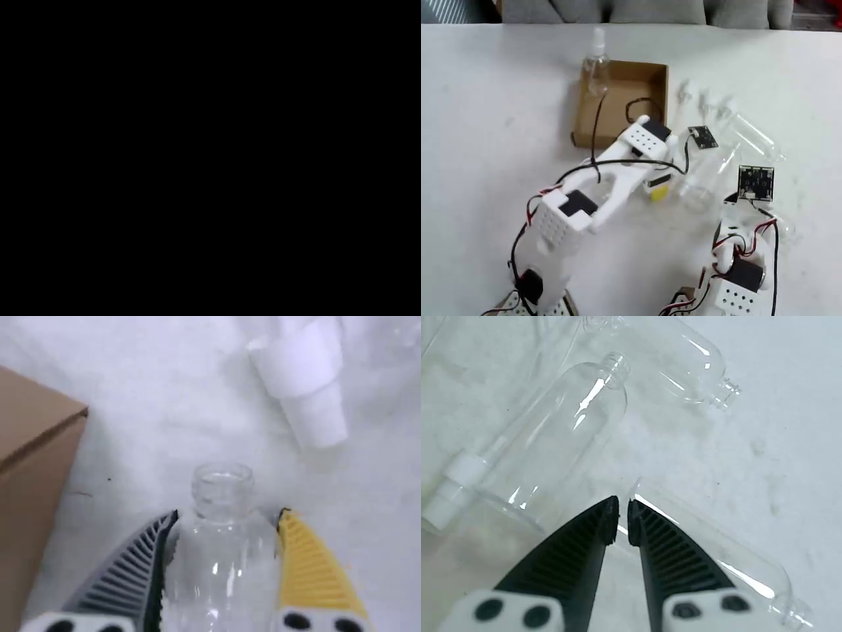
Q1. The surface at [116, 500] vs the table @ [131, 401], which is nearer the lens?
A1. table @ [131, 401]

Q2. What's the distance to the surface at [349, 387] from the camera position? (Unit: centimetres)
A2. 12.1

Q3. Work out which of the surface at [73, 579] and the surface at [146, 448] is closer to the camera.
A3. surface at [146, 448]

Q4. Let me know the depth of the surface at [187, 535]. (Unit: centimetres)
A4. 10.9

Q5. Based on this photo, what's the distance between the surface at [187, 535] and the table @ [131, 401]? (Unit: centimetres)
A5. 5.8

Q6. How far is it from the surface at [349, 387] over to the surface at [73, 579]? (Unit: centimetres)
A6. 16.6

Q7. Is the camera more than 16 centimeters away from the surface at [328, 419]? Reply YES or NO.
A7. NO

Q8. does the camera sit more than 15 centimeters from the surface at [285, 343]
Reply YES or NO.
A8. NO

